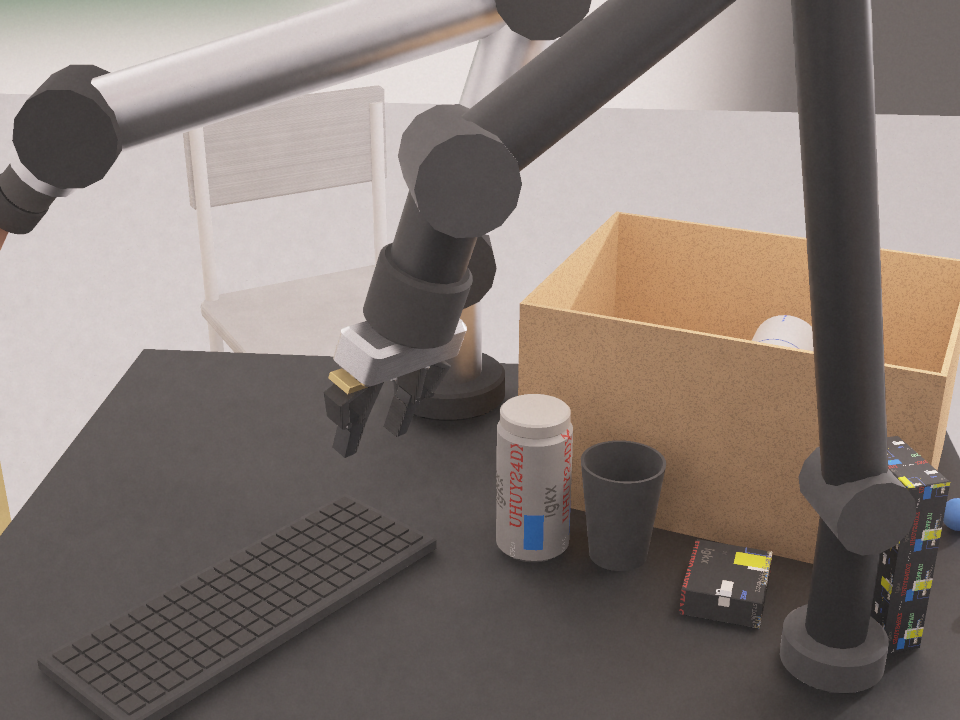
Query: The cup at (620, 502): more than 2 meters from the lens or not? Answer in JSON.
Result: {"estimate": false}
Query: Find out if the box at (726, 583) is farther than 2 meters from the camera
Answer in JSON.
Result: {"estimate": false}
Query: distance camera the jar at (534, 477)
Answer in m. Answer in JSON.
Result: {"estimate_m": 1.20}
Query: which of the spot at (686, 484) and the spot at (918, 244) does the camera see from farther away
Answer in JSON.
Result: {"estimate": "spot at (918, 244)"}
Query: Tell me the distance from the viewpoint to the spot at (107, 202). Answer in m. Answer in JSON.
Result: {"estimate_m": 4.60}
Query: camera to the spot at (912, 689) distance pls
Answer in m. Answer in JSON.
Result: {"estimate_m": 1.08}
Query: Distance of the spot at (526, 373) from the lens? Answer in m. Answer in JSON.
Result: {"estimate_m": 1.29}
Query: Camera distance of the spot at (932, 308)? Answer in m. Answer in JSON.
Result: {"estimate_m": 1.40}
